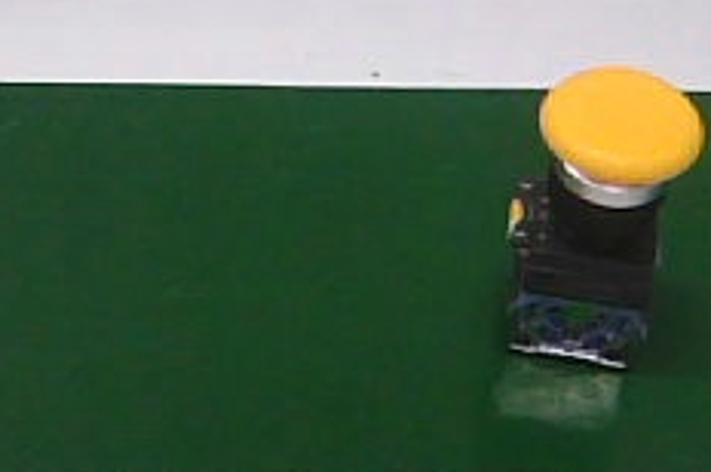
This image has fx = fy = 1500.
The yellow button at [620, 124] measures 37 mm across.
